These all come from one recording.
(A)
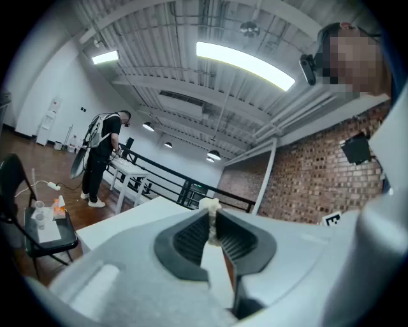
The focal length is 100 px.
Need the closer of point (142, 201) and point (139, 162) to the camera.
Point (142, 201)

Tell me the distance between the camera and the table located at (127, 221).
0.36 metres

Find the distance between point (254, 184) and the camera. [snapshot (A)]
2.45 metres

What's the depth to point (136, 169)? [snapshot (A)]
1.50 metres

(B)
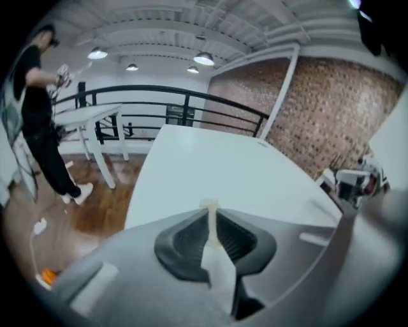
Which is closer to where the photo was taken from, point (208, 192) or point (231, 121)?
Point (208, 192)

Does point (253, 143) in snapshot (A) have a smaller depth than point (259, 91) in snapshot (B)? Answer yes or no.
No

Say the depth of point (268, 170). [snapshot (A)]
1.85 metres

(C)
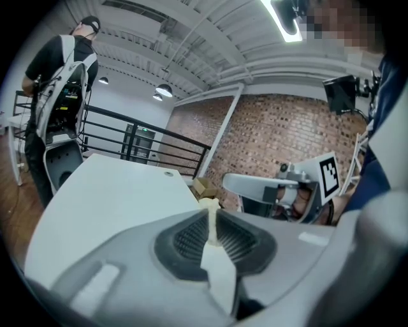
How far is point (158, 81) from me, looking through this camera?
3.19 metres

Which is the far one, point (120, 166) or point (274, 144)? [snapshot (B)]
Point (274, 144)

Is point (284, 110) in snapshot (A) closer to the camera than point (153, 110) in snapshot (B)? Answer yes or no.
Yes

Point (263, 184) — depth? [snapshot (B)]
0.21 metres

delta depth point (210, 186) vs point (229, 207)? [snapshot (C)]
0.40 metres

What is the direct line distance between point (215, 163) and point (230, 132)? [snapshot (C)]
0.73 metres

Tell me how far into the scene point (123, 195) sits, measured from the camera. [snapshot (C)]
0.29 metres

